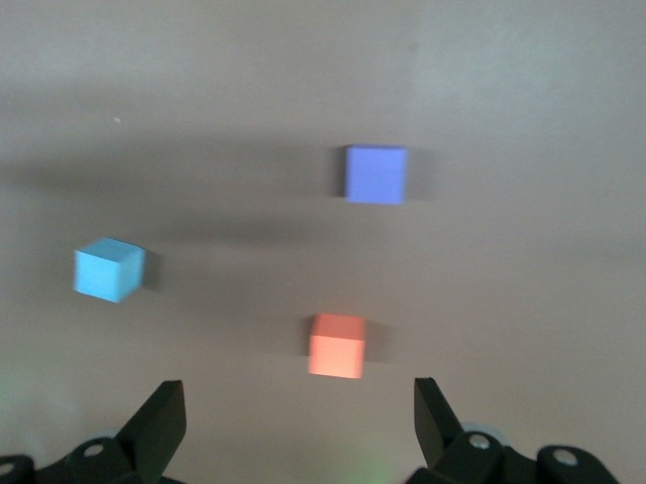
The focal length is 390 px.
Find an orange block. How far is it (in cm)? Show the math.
Position in the image: (337, 345)
Edge pixels: (334, 376), (339, 315)
Apparent size = sqrt((339 - 334)^2 + (376 - 315)^2) = 61 px
Physical size: about 8.3 cm
Depth = focal length * physical size / apparent size = 390 * 8.3 / 61 = 53.1 cm
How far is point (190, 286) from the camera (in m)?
0.582
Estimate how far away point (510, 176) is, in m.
0.469
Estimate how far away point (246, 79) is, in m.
0.470
